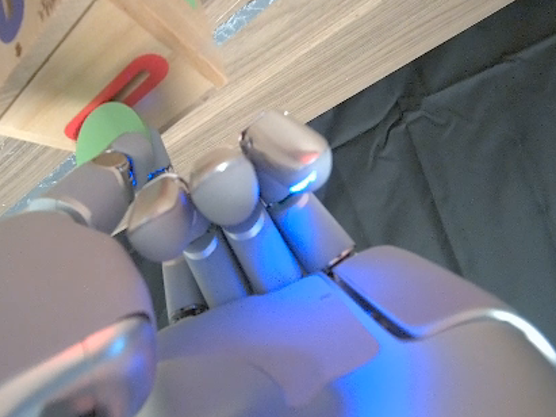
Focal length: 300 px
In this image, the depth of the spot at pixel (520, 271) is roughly 47.6cm.
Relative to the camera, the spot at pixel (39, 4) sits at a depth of 9.6cm.
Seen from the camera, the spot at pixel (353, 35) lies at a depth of 36.1cm.
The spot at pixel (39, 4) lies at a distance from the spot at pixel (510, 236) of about 55.7cm.
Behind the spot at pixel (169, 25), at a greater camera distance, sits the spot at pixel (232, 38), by 14.5cm.
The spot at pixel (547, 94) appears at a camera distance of 47.6cm.
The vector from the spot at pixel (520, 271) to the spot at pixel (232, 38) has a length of 46.7cm.
